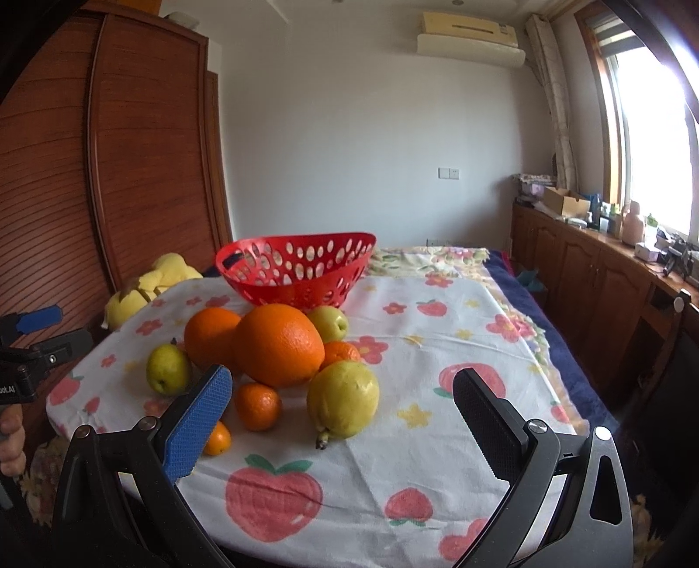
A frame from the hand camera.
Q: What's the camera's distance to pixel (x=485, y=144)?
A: 1.69 m
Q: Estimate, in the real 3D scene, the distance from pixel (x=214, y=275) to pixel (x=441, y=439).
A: 1.25 m
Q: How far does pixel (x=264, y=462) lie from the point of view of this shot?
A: 0.19 m
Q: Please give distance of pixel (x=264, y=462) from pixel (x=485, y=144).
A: 2.33 m
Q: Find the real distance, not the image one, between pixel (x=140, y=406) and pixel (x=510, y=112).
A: 2.59 m
